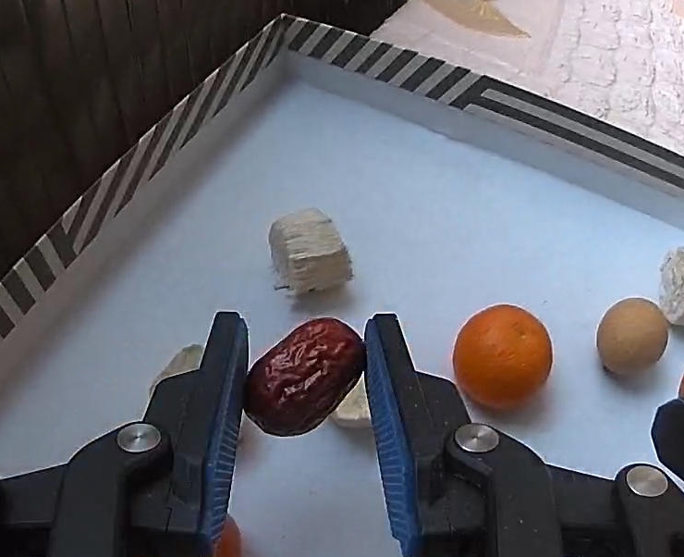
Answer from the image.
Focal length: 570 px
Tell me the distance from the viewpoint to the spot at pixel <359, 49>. Approximately 23.7 cm
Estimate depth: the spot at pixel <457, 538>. Approximately 7.3 cm
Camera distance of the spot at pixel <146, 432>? Approximately 8.1 cm
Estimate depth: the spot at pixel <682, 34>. Approximately 34.6 cm
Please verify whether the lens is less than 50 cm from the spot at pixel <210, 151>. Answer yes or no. Yes
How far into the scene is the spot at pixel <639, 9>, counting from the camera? Approximately 35.9 cm
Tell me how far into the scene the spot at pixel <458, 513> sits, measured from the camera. Approximately 7.4 cm
